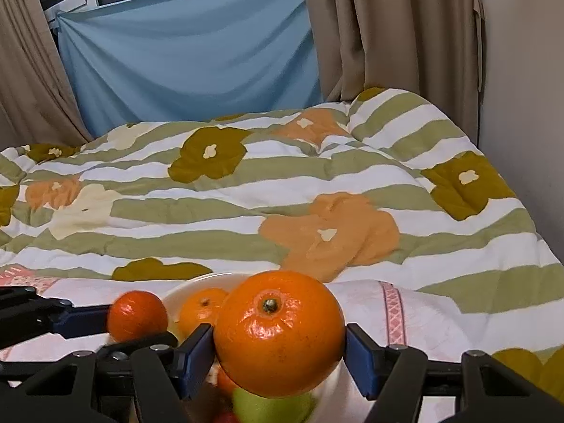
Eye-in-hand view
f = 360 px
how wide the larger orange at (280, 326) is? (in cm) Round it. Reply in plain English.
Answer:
A gripper closing on the larger orange at (280, 326) needs an opening of about 5 cm.
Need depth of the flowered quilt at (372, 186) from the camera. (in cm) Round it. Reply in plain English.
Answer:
From the viewpoint of this photo, the flowered quilt at (372, 186) is 76 cm away.
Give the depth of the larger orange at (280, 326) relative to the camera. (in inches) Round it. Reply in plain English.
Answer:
From the viewpoint of this photo, the larger orange at (280, 326) is 5 in away.
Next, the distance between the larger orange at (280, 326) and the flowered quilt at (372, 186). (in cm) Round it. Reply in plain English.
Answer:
The real-world distance between the larger orange at (280, 326) and the flowered quilt at (372, 186) is approximately 69 cm.
